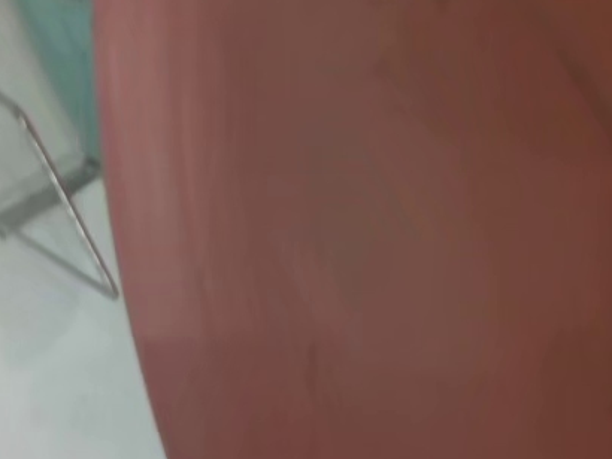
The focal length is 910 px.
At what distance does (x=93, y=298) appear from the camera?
0.36 metres

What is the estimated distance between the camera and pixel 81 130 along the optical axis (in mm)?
336

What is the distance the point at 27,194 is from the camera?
33.6 centimetres

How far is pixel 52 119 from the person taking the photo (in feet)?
1.09

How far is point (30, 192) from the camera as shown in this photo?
1.103 feet

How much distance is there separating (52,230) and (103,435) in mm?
95

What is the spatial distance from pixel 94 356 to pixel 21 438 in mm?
41

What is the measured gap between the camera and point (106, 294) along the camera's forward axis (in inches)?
14.42

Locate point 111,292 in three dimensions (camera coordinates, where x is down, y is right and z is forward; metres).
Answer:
(0.025, -0.077, 0.367)

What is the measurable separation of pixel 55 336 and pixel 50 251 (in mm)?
35

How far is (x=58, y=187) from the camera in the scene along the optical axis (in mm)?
342

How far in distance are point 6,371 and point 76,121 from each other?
0.324 ft

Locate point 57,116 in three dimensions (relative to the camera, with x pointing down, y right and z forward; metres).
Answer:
(-0.041, -0.089, 0.333)

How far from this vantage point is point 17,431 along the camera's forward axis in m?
0.36

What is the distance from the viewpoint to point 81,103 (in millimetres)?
327

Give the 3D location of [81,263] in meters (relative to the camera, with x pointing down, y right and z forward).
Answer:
(0.013, -0.086, 0.356)
